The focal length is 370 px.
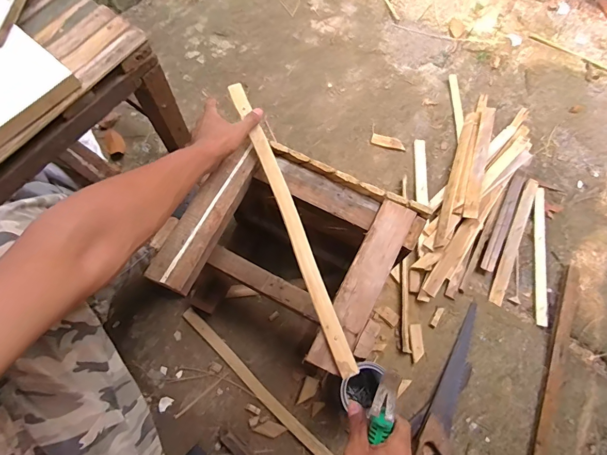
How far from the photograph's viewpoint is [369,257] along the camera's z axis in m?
0.57

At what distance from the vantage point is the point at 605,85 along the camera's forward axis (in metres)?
1.19

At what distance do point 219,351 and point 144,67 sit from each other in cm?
60.1

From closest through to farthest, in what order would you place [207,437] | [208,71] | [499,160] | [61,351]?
1. [61,351]
2. [207,437]
3. [499,160]
4. [208,71]

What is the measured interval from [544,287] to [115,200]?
1.03 metres

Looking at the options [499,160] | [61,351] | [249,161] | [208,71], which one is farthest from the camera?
[208,71]

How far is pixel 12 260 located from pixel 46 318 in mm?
55

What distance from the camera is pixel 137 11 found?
119.0 centimetres

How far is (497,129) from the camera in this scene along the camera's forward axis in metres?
1.05

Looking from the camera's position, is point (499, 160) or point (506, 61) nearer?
point (499, 160)

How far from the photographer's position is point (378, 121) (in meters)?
1.09

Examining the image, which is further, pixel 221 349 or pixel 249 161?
pixel 221 349

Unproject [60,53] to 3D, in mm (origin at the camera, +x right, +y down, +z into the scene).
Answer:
(-342, -244, 513)

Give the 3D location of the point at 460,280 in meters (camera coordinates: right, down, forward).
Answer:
(0.401, 0.136, 0.932)

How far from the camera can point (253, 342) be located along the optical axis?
0.85 m

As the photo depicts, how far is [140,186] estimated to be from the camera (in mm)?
385

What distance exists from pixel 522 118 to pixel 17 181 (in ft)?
3.96

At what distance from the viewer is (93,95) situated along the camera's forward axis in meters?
0.52

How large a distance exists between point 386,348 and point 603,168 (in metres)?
0.86

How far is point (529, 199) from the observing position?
1.02m

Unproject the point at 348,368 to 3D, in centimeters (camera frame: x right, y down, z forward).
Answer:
(6.3, 19.7, 50.9)

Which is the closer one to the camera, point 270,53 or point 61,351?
point 61,351

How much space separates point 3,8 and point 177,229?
36.6 cm
